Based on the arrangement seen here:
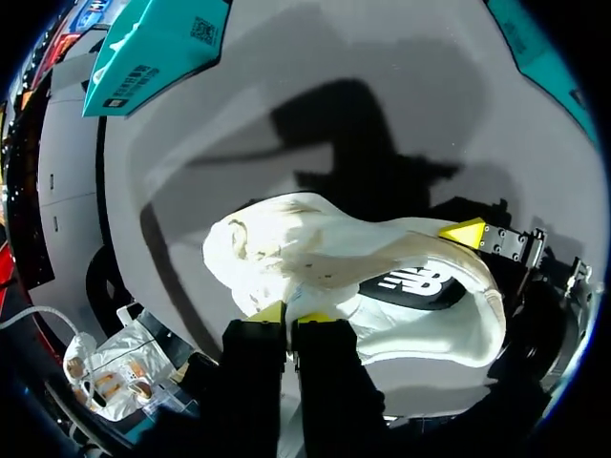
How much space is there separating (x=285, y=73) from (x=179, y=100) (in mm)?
196

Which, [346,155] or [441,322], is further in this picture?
[346,155]

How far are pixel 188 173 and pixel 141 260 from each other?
1.124ft

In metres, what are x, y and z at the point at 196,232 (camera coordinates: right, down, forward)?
(-0.158, 0.006, 0.283)

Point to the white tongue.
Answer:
[287, 252]

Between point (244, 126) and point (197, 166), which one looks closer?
point (244, 126)

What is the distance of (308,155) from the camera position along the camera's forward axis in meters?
0.190

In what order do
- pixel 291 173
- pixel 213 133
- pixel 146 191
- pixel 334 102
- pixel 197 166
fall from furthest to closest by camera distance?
pixel 146 191 > pixel 197 166 > pixel 213 133 > pixel 291 173 > pixel 334 102

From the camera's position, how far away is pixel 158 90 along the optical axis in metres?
0.242

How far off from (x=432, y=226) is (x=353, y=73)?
0.160 metres

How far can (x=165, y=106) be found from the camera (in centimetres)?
25.1

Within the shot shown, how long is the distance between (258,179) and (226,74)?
15.7 cm

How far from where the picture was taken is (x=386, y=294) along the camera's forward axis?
15.4 centimetres

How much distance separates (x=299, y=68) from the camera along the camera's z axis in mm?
165

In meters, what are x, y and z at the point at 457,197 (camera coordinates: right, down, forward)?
(0.149, -0.029, 0.145)

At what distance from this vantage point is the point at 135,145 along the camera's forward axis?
0.317m

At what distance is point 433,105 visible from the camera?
0.129 meters

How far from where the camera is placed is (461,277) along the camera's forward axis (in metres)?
0.090
